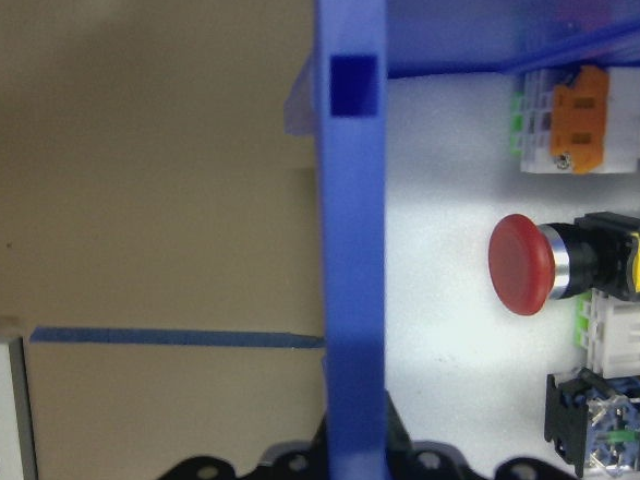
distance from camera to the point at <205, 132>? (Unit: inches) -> Around 10.8 in
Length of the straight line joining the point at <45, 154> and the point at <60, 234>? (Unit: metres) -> Around 0.044 m
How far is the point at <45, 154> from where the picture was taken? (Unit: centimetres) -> Around 27.1 cm
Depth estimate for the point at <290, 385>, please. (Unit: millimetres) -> Around 300 mm
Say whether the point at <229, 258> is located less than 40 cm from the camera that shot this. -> Yep
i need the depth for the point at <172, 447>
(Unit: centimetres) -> Around 30.3 cm
